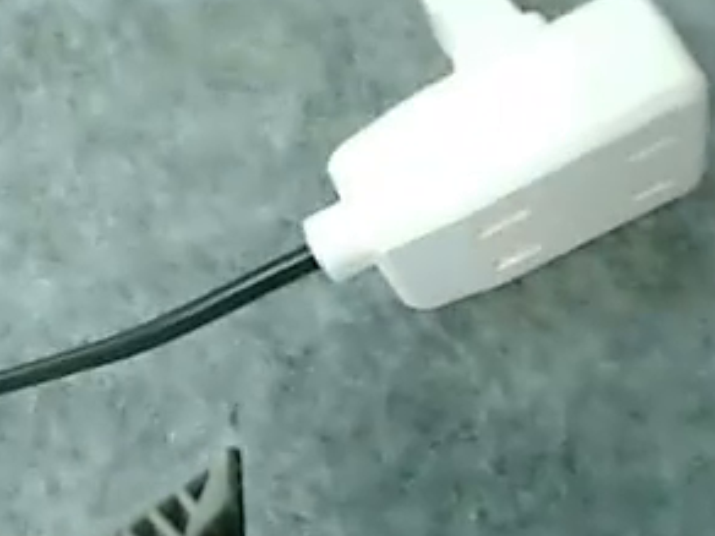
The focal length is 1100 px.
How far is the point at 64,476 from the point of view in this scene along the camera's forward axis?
0.176 m

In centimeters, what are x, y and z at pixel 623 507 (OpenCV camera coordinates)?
(3.7, 3.3, 15.2)

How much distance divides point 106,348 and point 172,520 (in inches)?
2.97

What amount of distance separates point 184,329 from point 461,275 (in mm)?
49

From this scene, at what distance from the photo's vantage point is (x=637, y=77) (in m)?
0.139

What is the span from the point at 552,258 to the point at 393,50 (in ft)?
0.153

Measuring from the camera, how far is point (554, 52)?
144 mm

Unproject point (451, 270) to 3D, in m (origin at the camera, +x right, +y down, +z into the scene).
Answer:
(0.013, 0.000, 0.153)

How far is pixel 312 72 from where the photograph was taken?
0.621 ft

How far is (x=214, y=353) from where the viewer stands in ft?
0.577

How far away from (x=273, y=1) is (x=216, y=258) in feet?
0.159

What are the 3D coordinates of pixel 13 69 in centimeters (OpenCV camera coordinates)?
(-6.4, -3.7, 20.7)

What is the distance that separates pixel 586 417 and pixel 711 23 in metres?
0.065

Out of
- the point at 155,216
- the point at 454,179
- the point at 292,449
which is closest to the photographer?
the point at 454,179

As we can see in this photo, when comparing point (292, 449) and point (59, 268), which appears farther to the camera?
point (59, 268)

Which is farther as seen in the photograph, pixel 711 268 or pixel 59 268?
pixel 59 268

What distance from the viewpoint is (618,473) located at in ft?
0.504

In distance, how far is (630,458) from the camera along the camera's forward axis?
15.4 centimetres

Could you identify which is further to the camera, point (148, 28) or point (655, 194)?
point (148, 28)

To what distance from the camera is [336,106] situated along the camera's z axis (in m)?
0.186

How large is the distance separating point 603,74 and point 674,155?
0.69 inches

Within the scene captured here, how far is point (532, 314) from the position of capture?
16.5cm

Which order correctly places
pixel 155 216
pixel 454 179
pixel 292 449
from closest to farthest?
pixel 454 179 → pixel 292 449 → pixel 155 216
